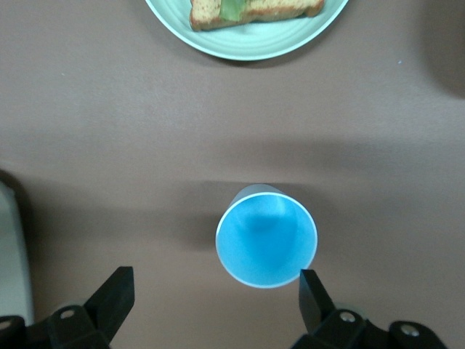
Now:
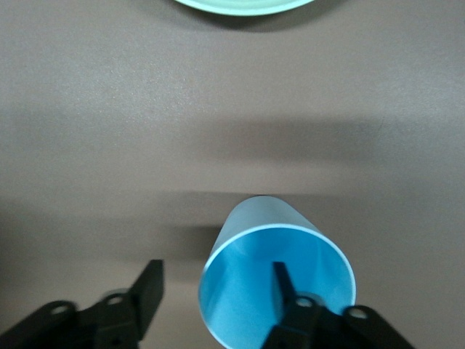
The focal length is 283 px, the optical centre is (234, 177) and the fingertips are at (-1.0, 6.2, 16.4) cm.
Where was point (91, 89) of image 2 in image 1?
[137, 107]
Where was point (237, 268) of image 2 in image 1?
[238, 233]
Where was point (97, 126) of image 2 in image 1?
[140, 133]
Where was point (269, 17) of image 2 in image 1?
[263, 60]
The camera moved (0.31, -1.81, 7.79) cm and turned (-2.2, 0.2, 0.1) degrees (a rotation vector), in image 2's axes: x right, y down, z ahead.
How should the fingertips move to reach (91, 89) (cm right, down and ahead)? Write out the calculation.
In image 1: (137, 107)
Lens distortion: small
Corrected for the turn = (137, 107) rotated by (2.2, -0.2, -0.1) degrees = (135, 95)
Shift in x = 135 − 91 = 44 px
Pixels from centre = 135 − 234 = -99 px
Depth = (focal length × move right − pixels from centre × move ahead) ÷ shift = (283 × 0.31 − (-99) × 7.79) ÷ 44 = (87.73 − (-771.21)) ÷ 44 = 858.94 ÷ 44 = 19.5 cm
Right of the camera ≈ -10.0 cm
Down from the camera ≈ -6.2 cm
Offset = (right, down, depth) − fingertips = (-10.0, -6.2, 19.5) − (-1.0, 6.2, 16.4) = (-9.0, -12.4, 3.1) cm
If I closed now, would that point be between the fingertips? no
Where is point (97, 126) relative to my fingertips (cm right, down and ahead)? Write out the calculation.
In image 1: (140, 133)
Lens distortion: small
Corrected for the turn = (140, 133) rotated by (2.2, -0.2, -0.1) degrees = (138, 122)
Shift in x = 138 − 97 = 41 px
Pixels from centre = 138 − 234 = -96 px
Depth = (focal length × move right − pixels from centre × move ahead) ÷ shift = (283 × 0.31 − (-96) × 7.79) ÷ 41 = (87.73 − (-747.84)) ÷ 41 = 835.57 ÷ 41 = 20.4 cm
Right of the camera = (x − centre x) × depth ÷ focal length = (97 − 234) × 20.4 ÷ 283 = -9.9 cm
Down from the camera = (y − centre y) × depth ÷ focal length = (126 − 177) × 20.4 ÷ 283 = -3.7 cm
Offset = (right, down, depth) − fingertips = (-9.9, -3.7, 20.4) − (-1.0, 6.2, 16.4) = (-8.9, -9.9, 4.0) cm
If I closed now, would that point be between the fingertips? no
